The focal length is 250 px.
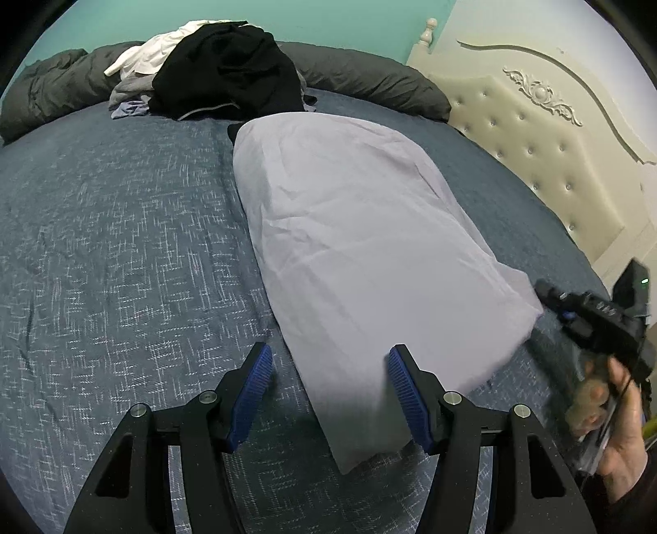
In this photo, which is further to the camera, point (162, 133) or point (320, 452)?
point (162, 133)

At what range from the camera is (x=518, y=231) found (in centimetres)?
43.9

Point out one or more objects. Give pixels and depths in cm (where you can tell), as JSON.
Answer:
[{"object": "teal wall", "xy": [328, 16]}, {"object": "headboard", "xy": [534, 136]}, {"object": "pale garment", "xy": [361, 246], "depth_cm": 16.0}, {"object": "bed", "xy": [102, 254]}]

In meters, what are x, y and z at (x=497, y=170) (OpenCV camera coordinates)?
(0.576, -0.369, 0.662)

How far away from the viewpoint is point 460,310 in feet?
0.472

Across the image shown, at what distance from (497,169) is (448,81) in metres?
0.507

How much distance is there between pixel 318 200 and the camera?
177 mm

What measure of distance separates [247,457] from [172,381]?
62 millimetres

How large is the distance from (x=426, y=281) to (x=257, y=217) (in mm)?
132

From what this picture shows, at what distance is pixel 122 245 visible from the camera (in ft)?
0.520

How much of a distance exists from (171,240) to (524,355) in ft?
1.241

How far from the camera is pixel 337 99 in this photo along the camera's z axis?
0.636 m

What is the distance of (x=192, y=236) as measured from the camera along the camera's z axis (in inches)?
7.44

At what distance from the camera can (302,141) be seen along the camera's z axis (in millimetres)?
208

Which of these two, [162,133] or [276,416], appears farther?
[162,133]

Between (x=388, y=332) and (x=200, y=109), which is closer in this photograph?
(x=388, y=332)

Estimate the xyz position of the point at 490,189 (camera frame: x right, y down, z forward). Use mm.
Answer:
(430, -237, 539)

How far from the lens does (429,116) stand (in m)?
0.823
